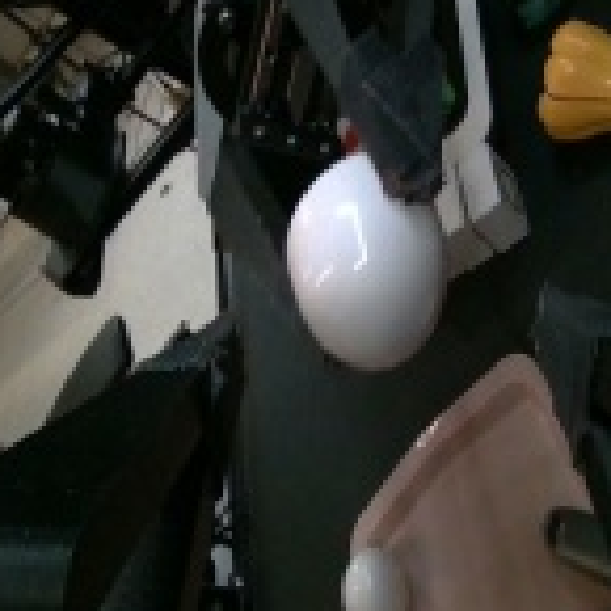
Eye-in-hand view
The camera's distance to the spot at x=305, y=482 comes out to twenty inches.
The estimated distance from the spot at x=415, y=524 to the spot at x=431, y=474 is one inch.
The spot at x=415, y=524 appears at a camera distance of seventeen inches.
